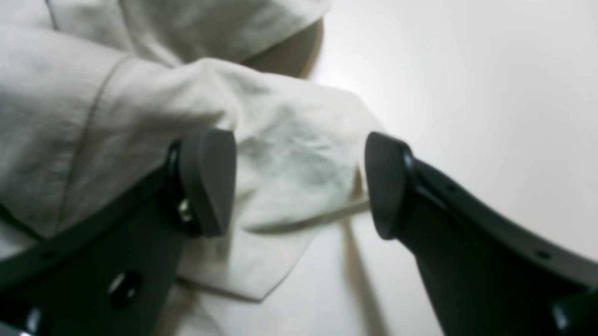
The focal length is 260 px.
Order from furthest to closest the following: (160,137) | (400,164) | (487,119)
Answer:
(487,119)
(160,137)
(400,164)

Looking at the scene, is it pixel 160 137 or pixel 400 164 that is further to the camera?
pixel 160 137

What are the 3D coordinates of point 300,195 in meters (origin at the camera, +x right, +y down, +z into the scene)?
(0.000, 0.015, 0.138)

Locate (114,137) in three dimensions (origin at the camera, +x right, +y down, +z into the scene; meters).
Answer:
(-0.077, -0.013, 0.106)

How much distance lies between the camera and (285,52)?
16.8 cm

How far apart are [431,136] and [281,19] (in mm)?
114

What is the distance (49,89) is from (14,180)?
4.1 cm

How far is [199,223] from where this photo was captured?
0.275 ft

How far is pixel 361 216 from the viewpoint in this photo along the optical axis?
14.6cm

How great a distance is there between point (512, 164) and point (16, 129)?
24.8 cm

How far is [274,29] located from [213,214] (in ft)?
0.389

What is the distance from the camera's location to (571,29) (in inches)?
6.99

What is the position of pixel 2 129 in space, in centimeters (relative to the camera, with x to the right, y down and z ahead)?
(-11.7, -1.5, 9.8)

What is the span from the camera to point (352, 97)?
0.154 m

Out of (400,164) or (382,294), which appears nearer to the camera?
(400,164)

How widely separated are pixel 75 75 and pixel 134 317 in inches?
3.67

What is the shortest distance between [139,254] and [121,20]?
0.125m

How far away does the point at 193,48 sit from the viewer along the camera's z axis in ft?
0.489

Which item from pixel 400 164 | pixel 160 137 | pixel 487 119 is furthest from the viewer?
pixel 487 119

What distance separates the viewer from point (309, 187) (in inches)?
5.44

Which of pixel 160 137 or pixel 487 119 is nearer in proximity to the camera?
pixel 160 137

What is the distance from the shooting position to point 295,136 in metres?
0.136

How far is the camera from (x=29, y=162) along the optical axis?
0.101 meters
